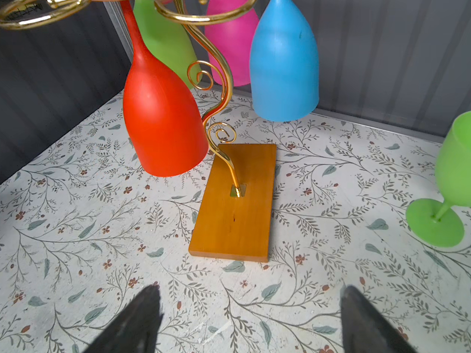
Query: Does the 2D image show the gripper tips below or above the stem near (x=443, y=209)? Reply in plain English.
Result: The gripper tips appear below the stem near (x=443, y=209) in the 2D image.
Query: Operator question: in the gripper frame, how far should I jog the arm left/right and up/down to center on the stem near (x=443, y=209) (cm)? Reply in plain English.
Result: The in-plane displacement from the gripper axis to the stem near (x=443, y=209) amounts to 26.9 centimeters right and 13.1 centimeters down.
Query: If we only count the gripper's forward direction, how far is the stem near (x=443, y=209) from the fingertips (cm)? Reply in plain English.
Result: About 22.6 centimeters, forward only.
